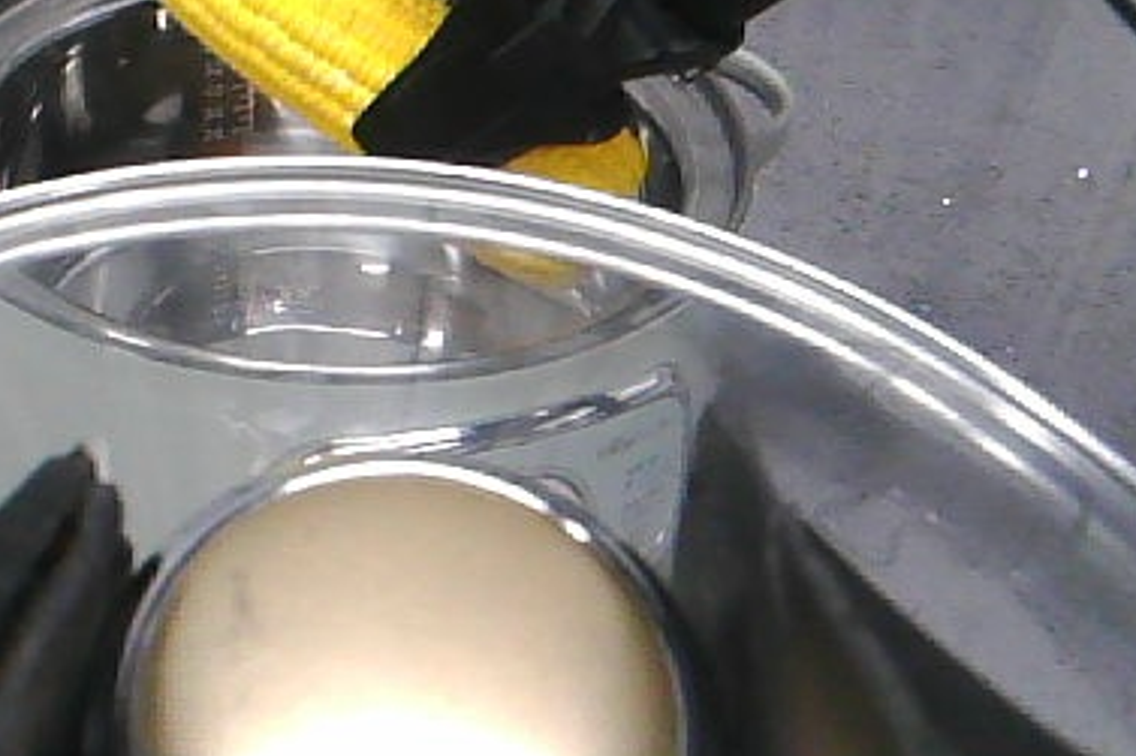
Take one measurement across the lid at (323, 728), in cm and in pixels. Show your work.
Physical span ≈ 3.6 cm
Opposite edges: (125, 728), (685, 728)
Span in the image = 685 − 125 = 560 px
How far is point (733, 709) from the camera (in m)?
0.10
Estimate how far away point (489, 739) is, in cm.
9.6
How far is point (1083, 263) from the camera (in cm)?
63.0
